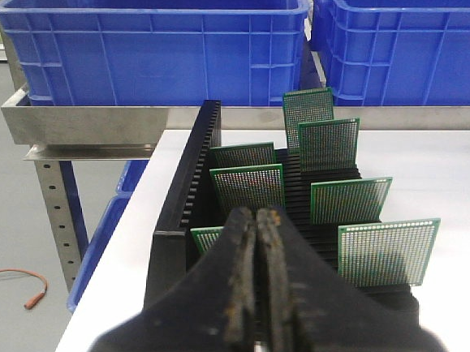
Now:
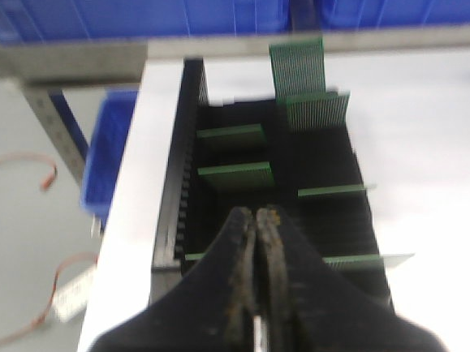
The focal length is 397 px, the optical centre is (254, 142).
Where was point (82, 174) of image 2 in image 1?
[76, 274]
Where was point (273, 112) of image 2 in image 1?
[285, 159]
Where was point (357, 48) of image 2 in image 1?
[364, 125]
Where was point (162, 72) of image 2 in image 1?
[179, 134]
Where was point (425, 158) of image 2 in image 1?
[443, 205]
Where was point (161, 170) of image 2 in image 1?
hidden
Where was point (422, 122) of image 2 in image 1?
[435, 178]
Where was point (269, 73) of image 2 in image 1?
[281, 140]
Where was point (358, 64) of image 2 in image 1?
[366, 137]
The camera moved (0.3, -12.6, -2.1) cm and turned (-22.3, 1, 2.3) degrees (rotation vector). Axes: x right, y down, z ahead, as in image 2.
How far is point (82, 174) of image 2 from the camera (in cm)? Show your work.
Same point in image 1: (76, 274)
Lens distortion: small
Corrected for the turn = (76, 274) rotated by (22.3, -1, -2.3) degrees = (79, 122)
Shift in y = 122 − 174 = -52 px
Pixels from centre = 122 − 142 = -20 px
Depth = (focal length × move down − pixels from centre × move ahead) / shift = (397 × (-12.6) − (-20) × (-2.1)) / (-52) = (-5002.2 − 42) / (-52) = -5044.2 / (-52) = 97.0 cm
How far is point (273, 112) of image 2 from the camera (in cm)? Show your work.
Same point in image 1: (285, 159)
Lens distortion: small
Corrected for the turn = (285, 159) rotated by (22.3, -1, -2.3) degrees = (277, -2)
Shift in y = -2 − 112 = -114 px
Pixels from centre = -2 − 142 = -144 px
Depth = (focal length × move down − pixels from centre × move ahead) / shift = (397 × (-12.6) − (-144) × (-2.1)) / (-114) = (-5002.2 − 302.4) / (-114) = -5304.6 / (-114) = 46.5 cm
